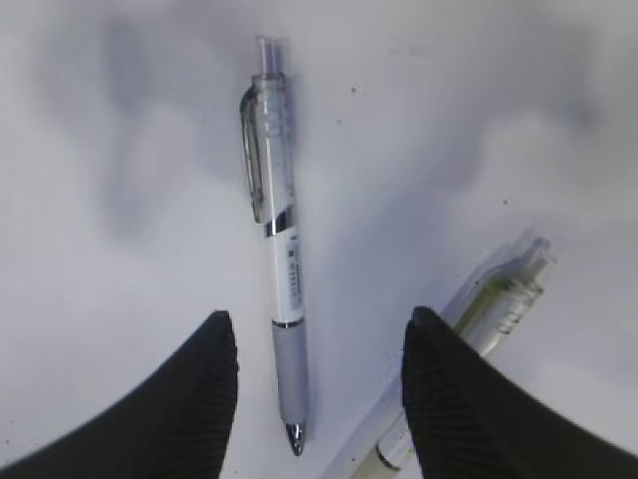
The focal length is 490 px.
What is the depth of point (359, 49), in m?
0.160
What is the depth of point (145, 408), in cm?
7.7
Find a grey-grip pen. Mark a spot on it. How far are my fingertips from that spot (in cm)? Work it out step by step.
Where the fingertips would meet: pixel (315, 322), depth: about 12.1 cm
Grey-grip pen: pixel (280, 259), depth: about 17.0 cm
Forward = object depth - fingertip depth = 17.0 - 12.1 = 4.9 cm
Right of the fingertips: about -1.3 cm
Down from the fingertips: about -1.2 cm
Distance = sqrt(forward^2 + right^2 + down^2) = sqrt(4.9^2 + (-1.3)^2 + (-1.2)^2) = 5.2 cm
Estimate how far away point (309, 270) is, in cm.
17.9
